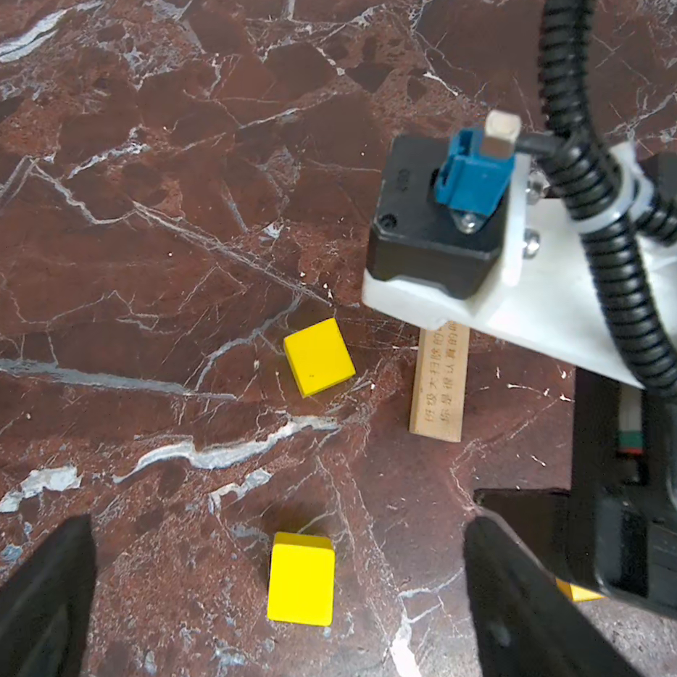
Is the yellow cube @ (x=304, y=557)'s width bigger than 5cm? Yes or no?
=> No.
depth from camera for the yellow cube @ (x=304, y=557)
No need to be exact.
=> 23cm.
